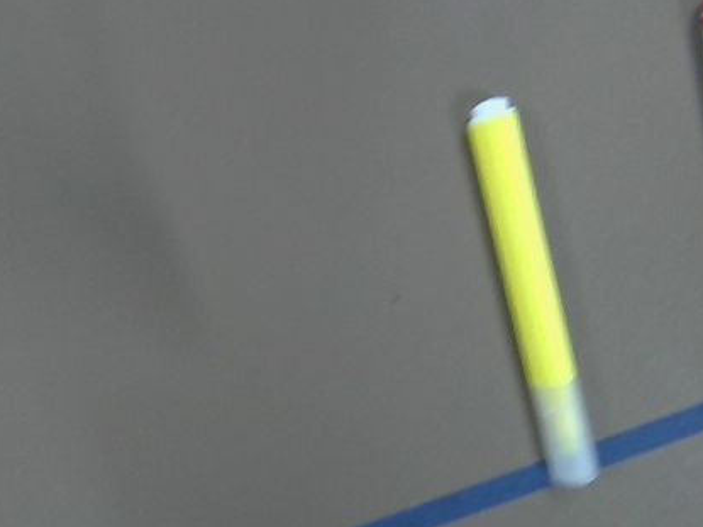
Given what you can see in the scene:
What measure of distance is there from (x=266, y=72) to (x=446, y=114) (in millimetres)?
63

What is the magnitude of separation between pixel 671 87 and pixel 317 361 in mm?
155

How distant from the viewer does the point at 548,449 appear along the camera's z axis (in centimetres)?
28.0

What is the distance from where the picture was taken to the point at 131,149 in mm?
263

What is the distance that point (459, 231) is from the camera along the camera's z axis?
0.900ft

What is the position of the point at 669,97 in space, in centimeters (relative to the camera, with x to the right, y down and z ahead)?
(11.0, -5.8, 27.6)

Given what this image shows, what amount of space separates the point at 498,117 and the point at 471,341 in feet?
0.254

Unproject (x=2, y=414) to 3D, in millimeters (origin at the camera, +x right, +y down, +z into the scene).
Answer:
(-120, 52, 268)

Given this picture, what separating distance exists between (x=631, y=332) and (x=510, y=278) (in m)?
0.049

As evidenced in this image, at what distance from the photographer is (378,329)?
27.5cm

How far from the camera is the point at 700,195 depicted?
0.916 feet

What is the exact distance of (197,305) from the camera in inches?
10.63

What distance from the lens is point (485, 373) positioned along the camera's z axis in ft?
0.916

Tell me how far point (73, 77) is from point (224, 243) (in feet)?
0.248

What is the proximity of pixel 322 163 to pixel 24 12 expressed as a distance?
0.112m

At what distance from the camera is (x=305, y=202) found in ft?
0.885

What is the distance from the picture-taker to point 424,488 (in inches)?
11.06

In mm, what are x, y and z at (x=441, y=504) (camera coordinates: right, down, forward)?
(32, 85, 282)

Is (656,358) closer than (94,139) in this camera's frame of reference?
No
